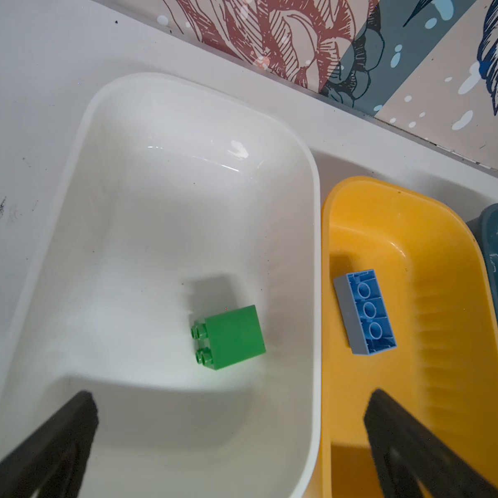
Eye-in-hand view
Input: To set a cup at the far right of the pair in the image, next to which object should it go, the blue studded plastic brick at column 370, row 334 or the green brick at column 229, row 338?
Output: The blue studded plastic brick.
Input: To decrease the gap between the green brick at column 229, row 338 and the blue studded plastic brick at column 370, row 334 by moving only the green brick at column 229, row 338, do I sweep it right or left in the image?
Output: Right.
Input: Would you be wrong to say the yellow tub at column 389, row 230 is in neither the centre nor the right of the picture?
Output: Yes.
